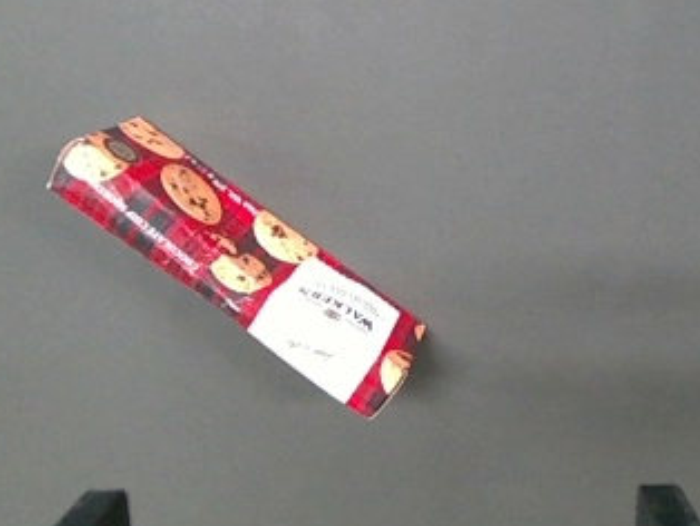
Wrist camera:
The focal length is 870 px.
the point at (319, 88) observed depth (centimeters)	53.7
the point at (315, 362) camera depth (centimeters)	50.2
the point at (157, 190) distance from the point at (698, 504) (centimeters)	43.6
